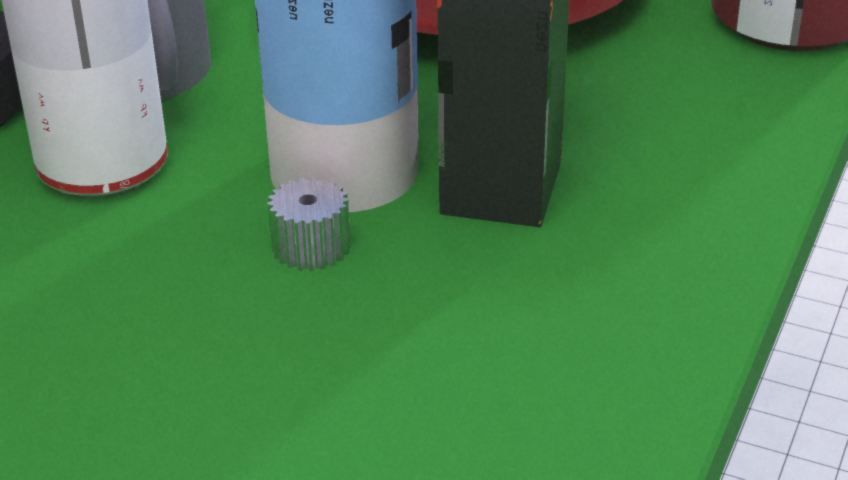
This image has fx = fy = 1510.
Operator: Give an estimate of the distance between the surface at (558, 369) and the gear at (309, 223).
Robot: 105 millimeters
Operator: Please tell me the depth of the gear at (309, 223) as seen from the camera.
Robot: 544 millimeters
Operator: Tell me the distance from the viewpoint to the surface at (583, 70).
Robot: 672 millimeters
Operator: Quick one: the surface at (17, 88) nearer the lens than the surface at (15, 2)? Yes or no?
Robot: no
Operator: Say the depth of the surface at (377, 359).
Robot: 517 millimeters
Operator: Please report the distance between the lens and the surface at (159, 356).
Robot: 520 millimeters
